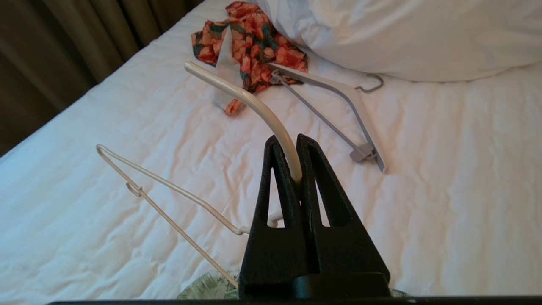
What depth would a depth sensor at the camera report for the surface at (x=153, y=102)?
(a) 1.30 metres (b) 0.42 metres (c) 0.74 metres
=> c
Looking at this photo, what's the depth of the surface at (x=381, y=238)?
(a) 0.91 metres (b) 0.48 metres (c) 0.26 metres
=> b
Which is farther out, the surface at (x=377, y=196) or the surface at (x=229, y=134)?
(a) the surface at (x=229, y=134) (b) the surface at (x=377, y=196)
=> a
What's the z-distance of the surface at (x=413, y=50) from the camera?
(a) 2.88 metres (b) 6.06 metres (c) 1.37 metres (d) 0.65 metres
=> d
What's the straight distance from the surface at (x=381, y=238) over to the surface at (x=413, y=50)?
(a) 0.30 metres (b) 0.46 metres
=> b
